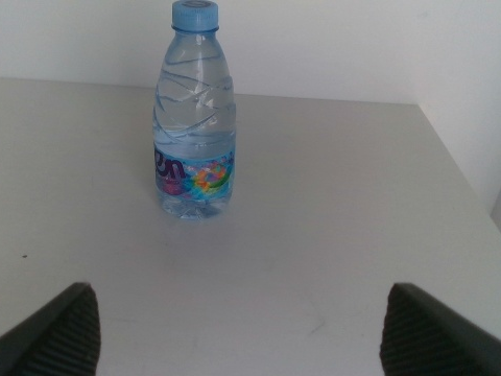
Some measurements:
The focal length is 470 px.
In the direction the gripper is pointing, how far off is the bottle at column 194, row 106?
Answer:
To be level with the bottle at column 194, row 106, the gripper must still advance 0.236 m.
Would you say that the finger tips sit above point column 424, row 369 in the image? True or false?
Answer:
True.
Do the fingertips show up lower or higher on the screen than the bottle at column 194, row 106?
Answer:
The fingertips are lower in the photo.
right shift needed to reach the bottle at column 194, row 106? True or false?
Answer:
false
